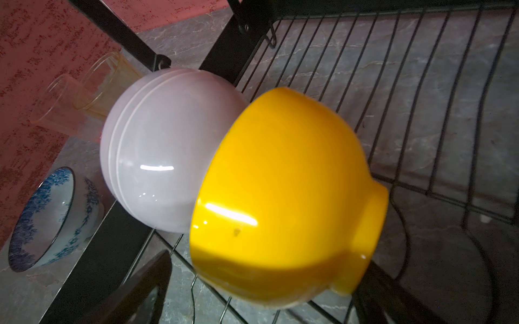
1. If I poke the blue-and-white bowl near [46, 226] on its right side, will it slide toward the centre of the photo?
No.
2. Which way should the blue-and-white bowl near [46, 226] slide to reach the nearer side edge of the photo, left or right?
Left.
